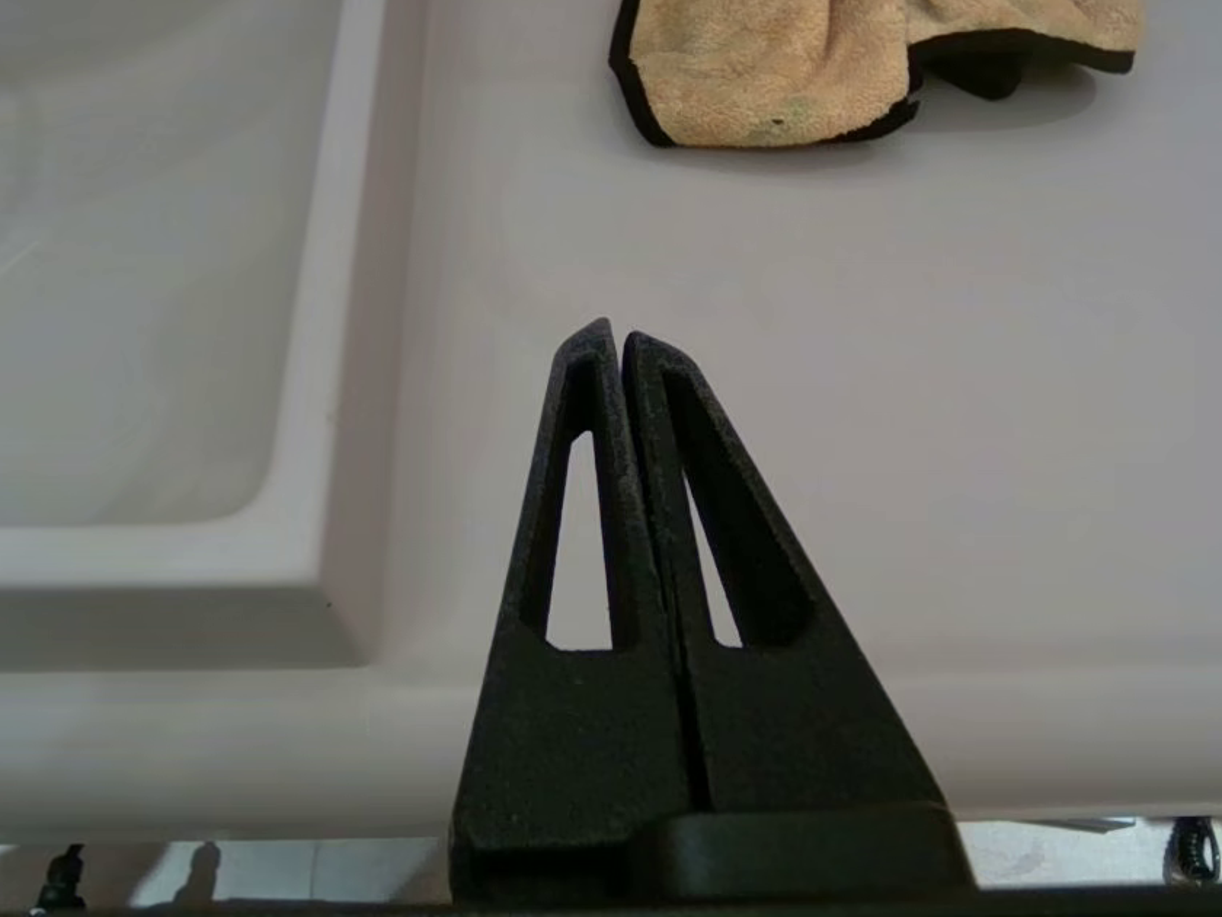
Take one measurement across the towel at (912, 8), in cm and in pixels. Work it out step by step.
Actual span ≈ 18.4 cm
Endpoints: (620, 8), (1142, 8)
Span in the image = 1142 - 620 = 522 px
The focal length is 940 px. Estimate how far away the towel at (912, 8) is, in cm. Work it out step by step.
Distance from the camera = focal length × actual span / span in the image = 940 × 18.4 / 522 = 33.1 cm
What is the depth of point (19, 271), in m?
0.367
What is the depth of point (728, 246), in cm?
30.9
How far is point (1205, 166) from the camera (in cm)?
32.2
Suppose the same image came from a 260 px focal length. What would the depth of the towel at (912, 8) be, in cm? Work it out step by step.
Distance from the camera = focal length × actual span / span in the image = 260 × 18.4 / 522 = 9.2 cm
